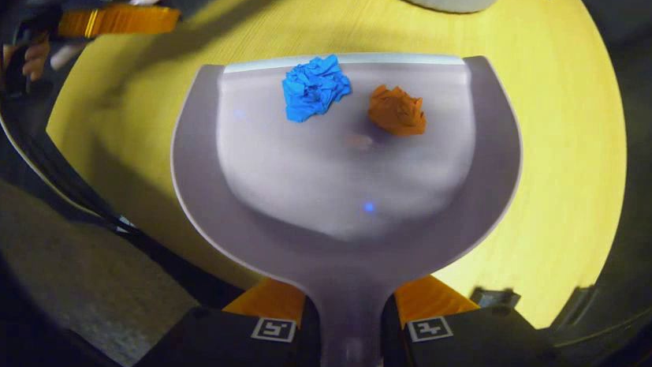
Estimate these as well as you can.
Input: I'm curious, is the blue scrap narrower than 80 mm? Yes or no?
Output: Yes.
Input: Considering only the image's vertical axis, to reach the dustpan, which way does the blue scrap need to move?
Output: Down.
